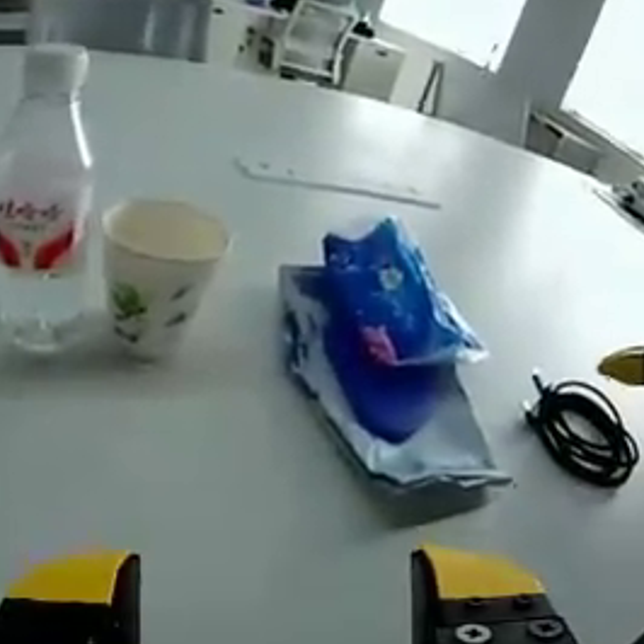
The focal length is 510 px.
Want the paper cup closer to the image centre? Push it from which side, right or left? Answer in JSON.
=> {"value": "left"}
If the thin flat strip is tapped gently on its right side as the camera sees it, so it shifts a bit, are the paper cup and the thin flat strip further apart or closer together afterwards? Answer in JSON.
=> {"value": "closer together"}
